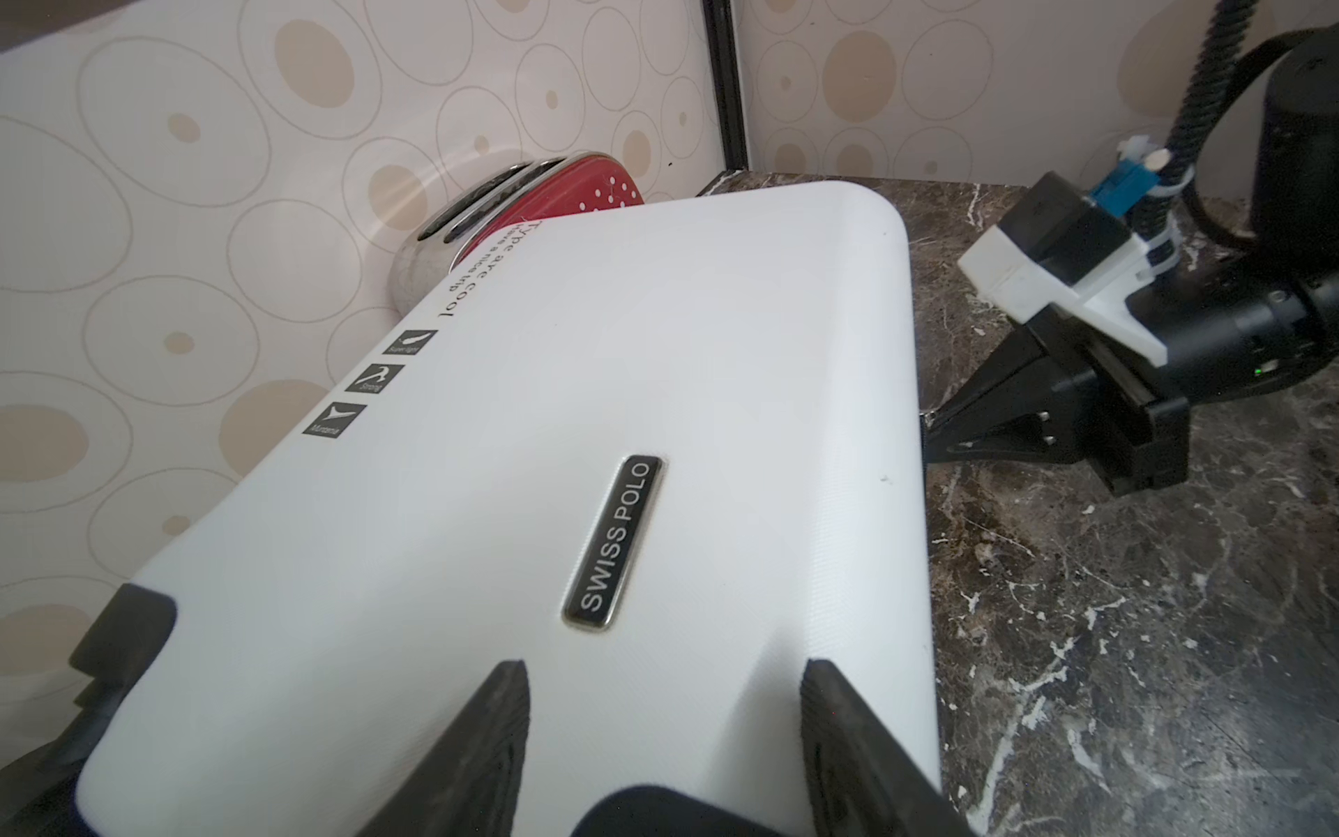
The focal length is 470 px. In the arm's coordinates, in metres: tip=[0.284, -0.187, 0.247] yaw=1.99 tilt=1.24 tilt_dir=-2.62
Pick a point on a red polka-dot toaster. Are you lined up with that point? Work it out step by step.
Red polka-dot toaster: pixel (574, 184)
Spot straight below the gripper: (681, 700)
Error right in the image ≈ -0.105 m
Error up in the image ≈ 0.427 m
Image right, in the arm's axes = (cos(yaw), sin(yaw)) = (cos(1.99), sin(1.99)) = (-0.407, 0.913)
Image up, in the arm's axes = (-sin(yaw), cos(yaw)) = (-0.913, -0.407)
Move = error right × image right + error up × image up = -0.105 × (-0.407, 0.913) + 0.427 × (-0.913, -0.407) = (-0.347, -0.270) m
Target = tip + move = (0.284, -0.187) + (-0.347, -0.270) = (-0.063, -0.457) m
Length of the move = √((-0.347)² + (-0.270)²) = 0.440 m
Lined up (within 0.02 m)? 0.440 ≥ 0.02, so no
